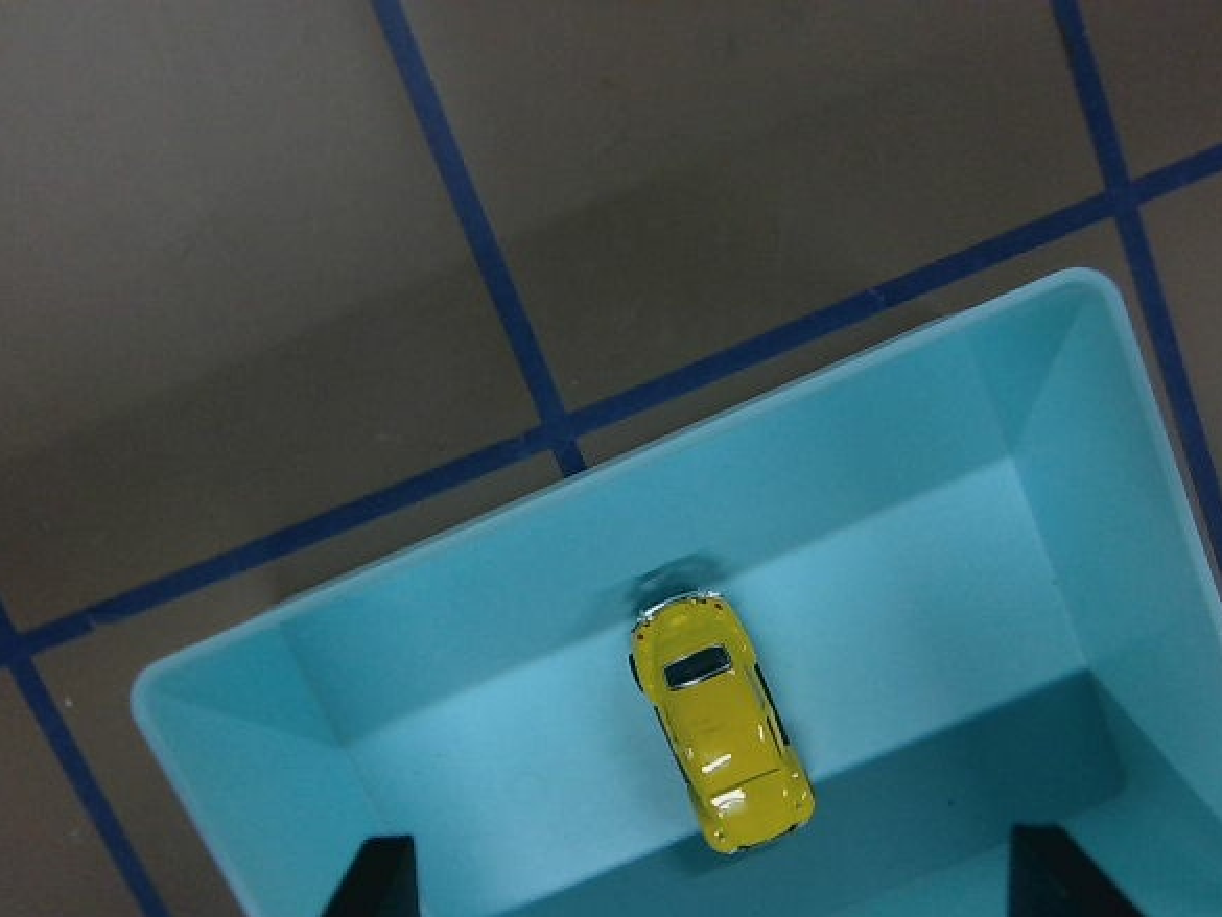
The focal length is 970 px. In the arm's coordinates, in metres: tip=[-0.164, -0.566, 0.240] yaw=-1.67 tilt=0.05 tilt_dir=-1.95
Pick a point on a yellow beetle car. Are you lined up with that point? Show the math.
Yellow beetle car: at (694, 659)
Spot straight below the gripper: (640, 585)
Gap right in the picture ≈ 0.017 m
Gap up in the picture ≈ -0.021 m
Picture right, in the arm's axes = (cos(yaw), sin(yaw)) = (cos(-1.67), sin(-1.67)) = (-0.099, -0.995)
Picture up, in the arm's axes = (-sin(yaw), cos(yaw)) = (0.995, -0.099)
Move = gap right × picture right + gap up × picture up = 0.017 × (-0.099, -0.995) + (-0.021) × (0.995, -0.099) = (-0.023, -0.015) m
Target = tip + move = (-0.164, -0.566) + (-0.023, -0.015) = (-0.187, -0.581) m
Distance to move = √((-0.023)² + (-0.015)²) = 0.027 m
Lined up (within 0.02 m)? 0.027 ≥ 0.02, so no
